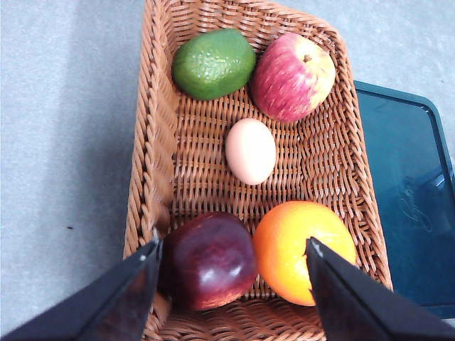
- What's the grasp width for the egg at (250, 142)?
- 4.3 centimetres wide.
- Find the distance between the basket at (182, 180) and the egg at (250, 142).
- approx 6.6 centimetres
